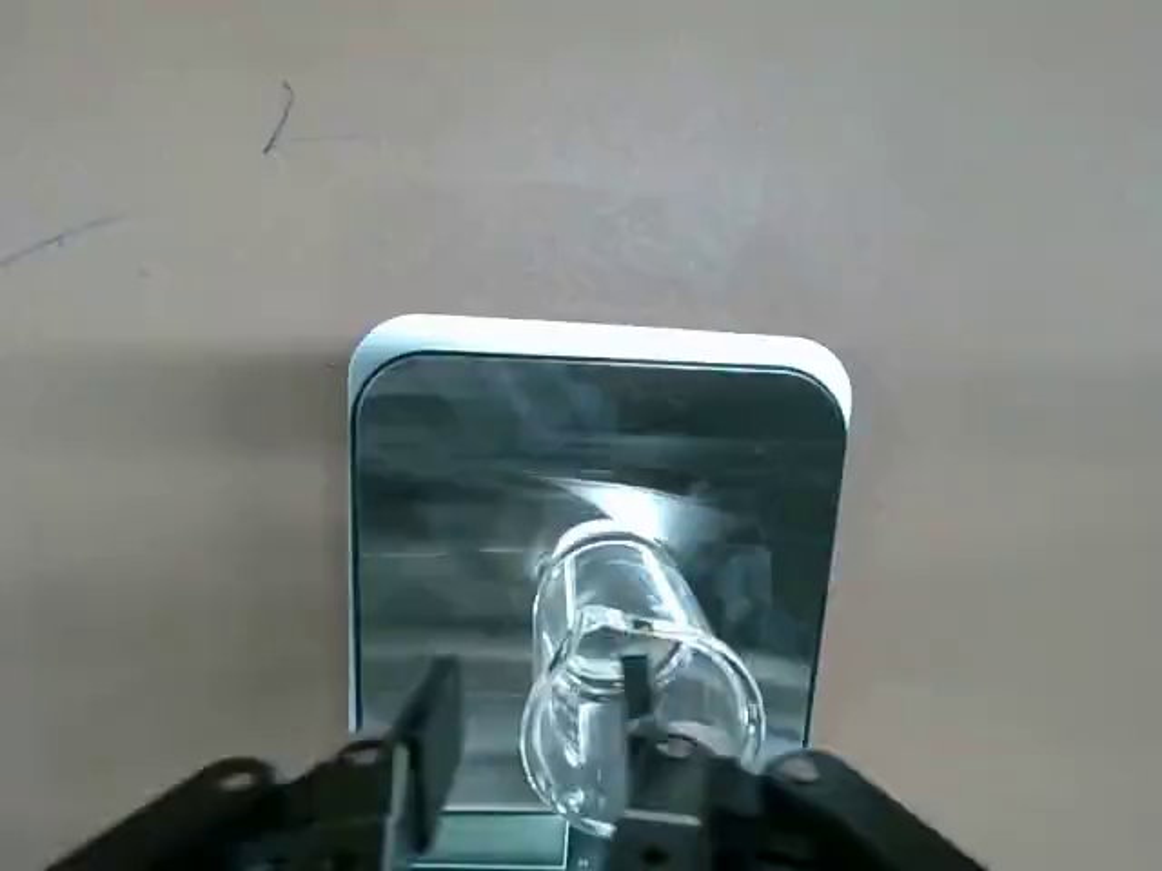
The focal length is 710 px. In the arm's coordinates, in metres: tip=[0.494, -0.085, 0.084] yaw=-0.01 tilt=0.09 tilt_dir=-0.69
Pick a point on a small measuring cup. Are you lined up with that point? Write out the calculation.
Small measuring cup: at (585, 714)
Spot straight below the gripper: (544, 677)
Offset right in the picture ≈ 0.009 m
Offset up in the picture ≈ -0.005 m
Picture right, in the arm's axes = (cos(yaw), sin(yaw)) = (cos(-0.01), sin(-0.01)) = (1.000, -0.010)
Picture up, in the arm's axes = (-sin(yaw), cos(yaw)) = (0.010, 1.000)
Move = offset right * picture right + offset up * picture up = 0.009 * (1.000, -0.010) + (-0.005) * (0.010, 1.000) = (0.009, -0.005) m
Target = tip + move = (0.494, -0.085) + (0.009, -0.005) = (0.503, -0.090) m
Distance to move = sqrt(0.009^2 + (-0.005)^2) = 0.010 m
Lined up (within 0.02 m)? 0.010 < 0.02, so yes
